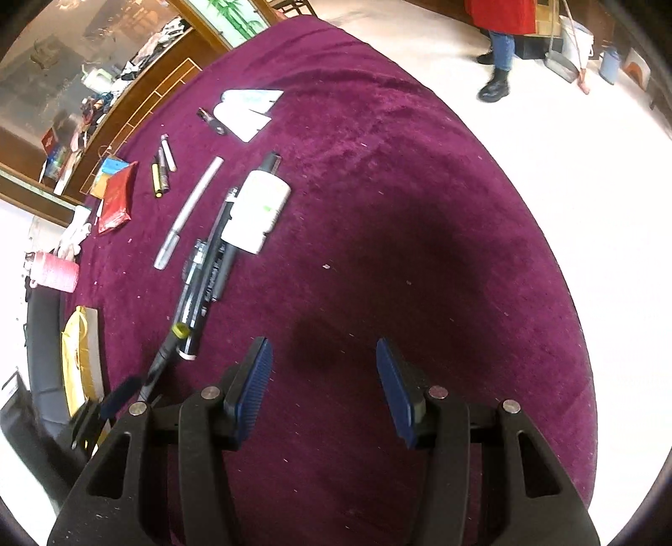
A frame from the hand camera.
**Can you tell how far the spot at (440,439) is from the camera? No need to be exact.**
~2 inches

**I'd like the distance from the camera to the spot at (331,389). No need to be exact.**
~6 inches

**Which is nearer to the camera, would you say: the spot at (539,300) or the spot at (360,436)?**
the spot at (539,300)

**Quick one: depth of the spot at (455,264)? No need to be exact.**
~5 inches

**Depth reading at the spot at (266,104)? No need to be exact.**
~10 inches

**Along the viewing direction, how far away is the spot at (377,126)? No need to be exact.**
~7 inches

